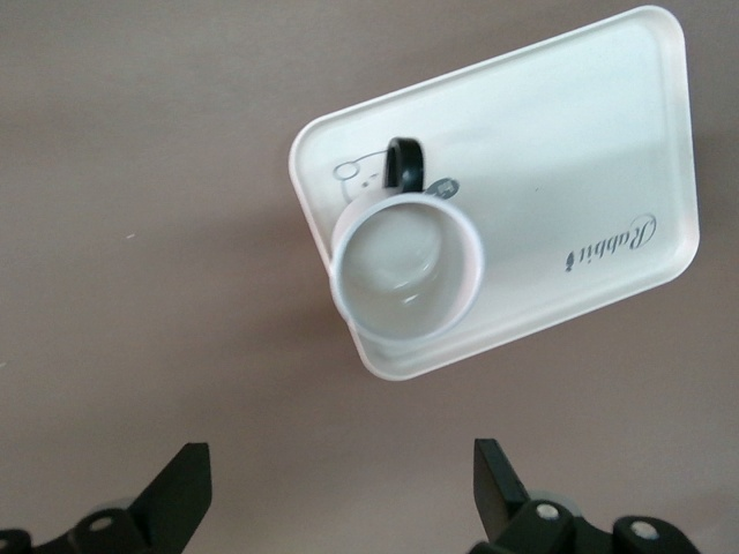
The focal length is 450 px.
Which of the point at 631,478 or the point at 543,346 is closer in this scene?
the point at 543,346

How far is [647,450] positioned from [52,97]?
600 millimetres

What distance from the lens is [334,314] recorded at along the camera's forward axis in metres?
0.368

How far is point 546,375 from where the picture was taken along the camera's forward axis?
41.3cm

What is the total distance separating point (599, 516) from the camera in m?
0.472

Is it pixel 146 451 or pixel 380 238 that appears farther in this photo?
pixel 146 451

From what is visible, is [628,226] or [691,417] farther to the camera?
[691,417]

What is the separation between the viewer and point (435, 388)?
401 millimetres

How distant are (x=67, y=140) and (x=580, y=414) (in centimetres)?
48.6

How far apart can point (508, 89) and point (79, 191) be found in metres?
0.320

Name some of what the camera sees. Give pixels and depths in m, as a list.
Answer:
- cream tray (577, 149): 0.353 m
- cup (404, 267): 0.362 m

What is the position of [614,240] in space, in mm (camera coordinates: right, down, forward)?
(207, -36, 381)

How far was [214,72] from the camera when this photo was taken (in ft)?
0.999

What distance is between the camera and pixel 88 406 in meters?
0.361

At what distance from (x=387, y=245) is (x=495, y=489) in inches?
9.88

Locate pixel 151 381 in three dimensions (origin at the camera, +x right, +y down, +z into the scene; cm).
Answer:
(-18.0, 8.1, 36.2)

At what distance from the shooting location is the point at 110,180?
0.315 metres

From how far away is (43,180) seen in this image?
309mm
